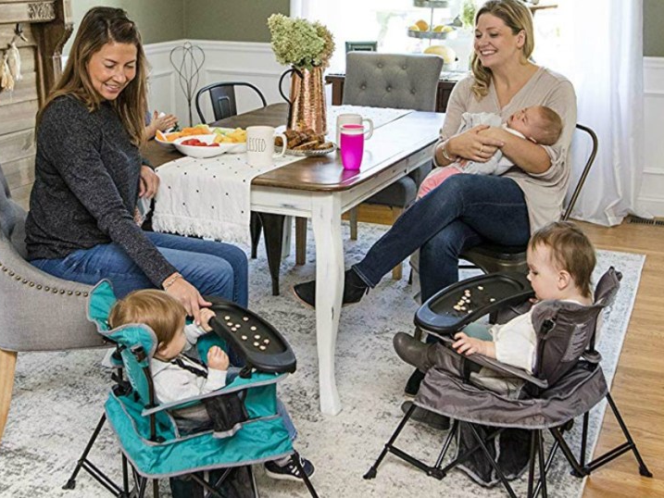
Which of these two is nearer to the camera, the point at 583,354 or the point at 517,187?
the point at 583,354

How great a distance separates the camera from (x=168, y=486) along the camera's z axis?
2378 mm

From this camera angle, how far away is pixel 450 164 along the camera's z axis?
3081 millimetres

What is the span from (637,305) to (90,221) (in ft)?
7.56

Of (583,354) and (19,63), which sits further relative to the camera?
(19,63)

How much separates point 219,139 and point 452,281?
0.85 metres

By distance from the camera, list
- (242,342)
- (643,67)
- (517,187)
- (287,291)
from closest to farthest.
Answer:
(242,342) < (517,187) < (287,291) < (643,67)

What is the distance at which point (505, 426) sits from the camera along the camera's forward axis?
220 cm

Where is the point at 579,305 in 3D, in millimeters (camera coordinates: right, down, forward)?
(565, 130, 2130)

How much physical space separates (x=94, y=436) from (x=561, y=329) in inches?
45.0

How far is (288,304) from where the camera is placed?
12.0 feet

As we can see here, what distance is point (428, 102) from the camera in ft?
13.9

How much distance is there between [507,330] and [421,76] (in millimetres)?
2188

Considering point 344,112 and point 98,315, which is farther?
point 344,112

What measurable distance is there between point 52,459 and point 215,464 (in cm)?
71

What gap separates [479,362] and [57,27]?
297 centimetres

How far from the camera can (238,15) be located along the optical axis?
5.83m

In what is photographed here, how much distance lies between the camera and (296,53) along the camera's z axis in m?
3.14

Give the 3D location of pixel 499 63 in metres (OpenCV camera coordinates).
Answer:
(0.56, -0.62, 3.10)

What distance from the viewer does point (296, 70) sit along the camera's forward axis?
127 inches

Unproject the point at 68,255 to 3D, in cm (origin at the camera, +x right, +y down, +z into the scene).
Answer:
(-70, 2, 247)

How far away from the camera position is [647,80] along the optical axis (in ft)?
16.2

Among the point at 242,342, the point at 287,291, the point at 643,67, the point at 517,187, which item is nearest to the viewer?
the point at 242,342
